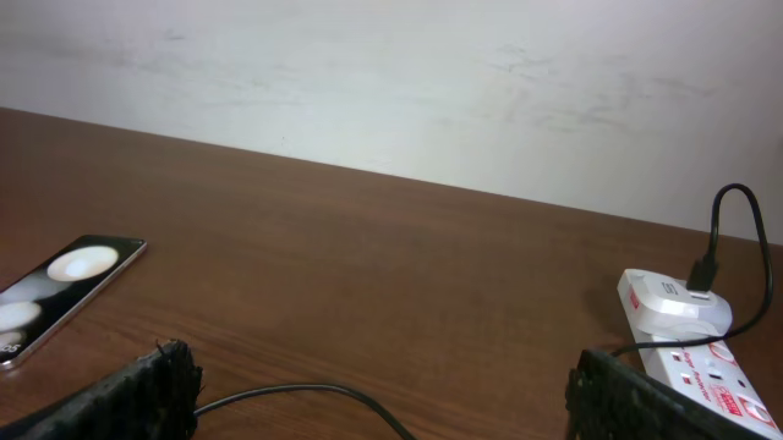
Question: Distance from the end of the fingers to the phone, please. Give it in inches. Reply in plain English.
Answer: I estimate 15.0in.

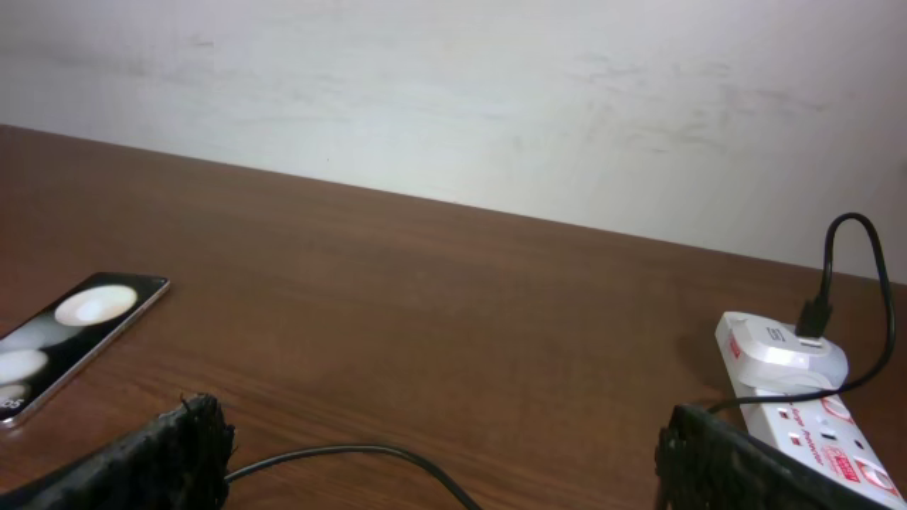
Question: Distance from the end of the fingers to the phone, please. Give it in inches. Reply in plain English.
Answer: I estimate 15.1in.

